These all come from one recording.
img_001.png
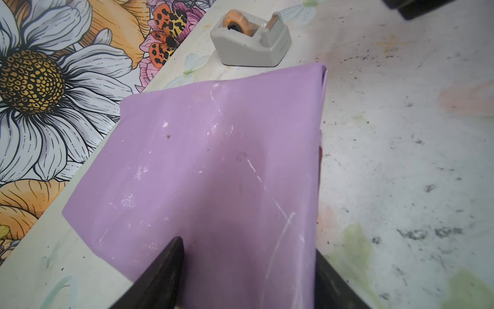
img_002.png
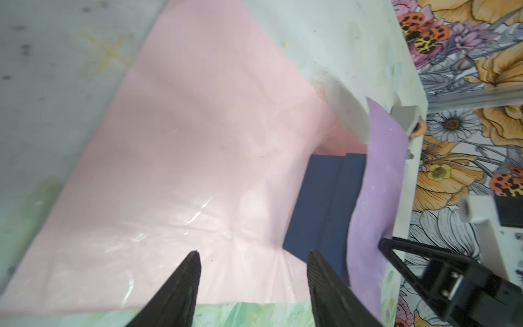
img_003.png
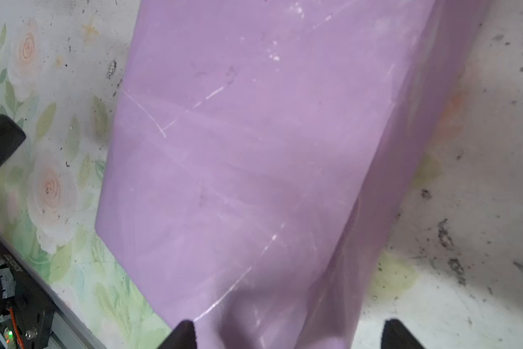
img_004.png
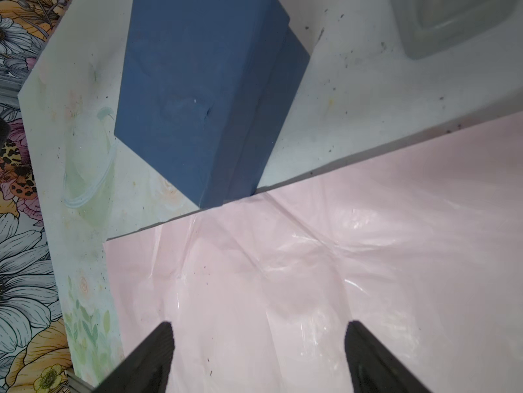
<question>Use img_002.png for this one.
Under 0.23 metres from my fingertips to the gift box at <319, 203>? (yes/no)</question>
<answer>yes</answer>
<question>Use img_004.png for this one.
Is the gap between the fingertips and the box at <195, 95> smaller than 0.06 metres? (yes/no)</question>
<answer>no</answer>
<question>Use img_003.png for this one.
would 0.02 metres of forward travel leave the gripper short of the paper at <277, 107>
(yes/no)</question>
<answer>yes</answer>
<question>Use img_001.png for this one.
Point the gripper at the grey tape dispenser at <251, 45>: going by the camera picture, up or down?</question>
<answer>up</answer>
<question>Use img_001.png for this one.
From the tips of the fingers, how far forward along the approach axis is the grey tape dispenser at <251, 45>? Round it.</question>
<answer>0.22 metres</answer>
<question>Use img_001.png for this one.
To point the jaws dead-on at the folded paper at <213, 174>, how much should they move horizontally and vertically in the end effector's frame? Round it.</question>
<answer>left: 0.02 metres / up: 0.03 metres</answer>
